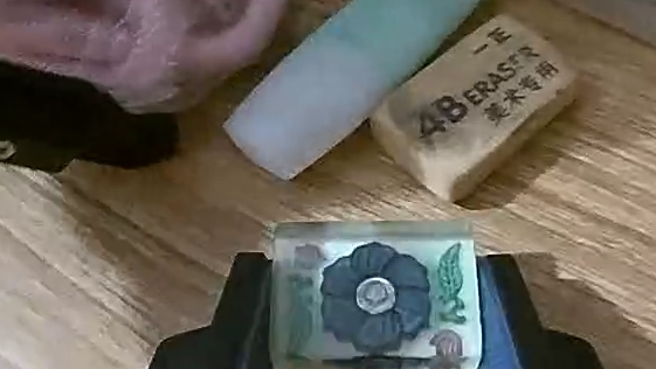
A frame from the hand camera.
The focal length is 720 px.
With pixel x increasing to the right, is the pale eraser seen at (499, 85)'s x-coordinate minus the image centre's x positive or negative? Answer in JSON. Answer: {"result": "positive"}
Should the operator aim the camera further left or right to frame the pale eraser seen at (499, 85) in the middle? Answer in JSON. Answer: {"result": "right"}
